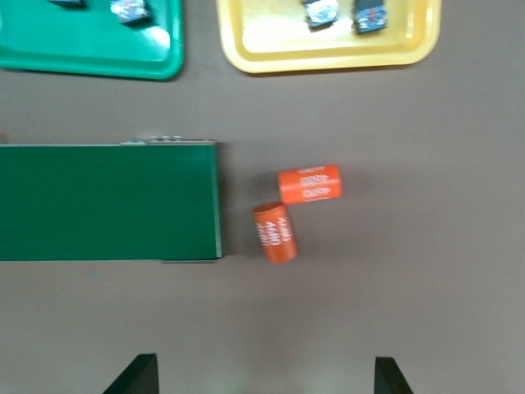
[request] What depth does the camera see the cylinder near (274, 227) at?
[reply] Around 513mm.
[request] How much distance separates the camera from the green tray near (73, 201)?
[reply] Around 460mm.
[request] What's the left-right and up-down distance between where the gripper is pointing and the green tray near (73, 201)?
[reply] 265mm to the left; 62mm up.
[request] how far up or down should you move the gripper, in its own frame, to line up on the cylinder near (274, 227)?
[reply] 24mm up.
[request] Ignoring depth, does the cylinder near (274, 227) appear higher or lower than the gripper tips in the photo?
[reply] Higher.
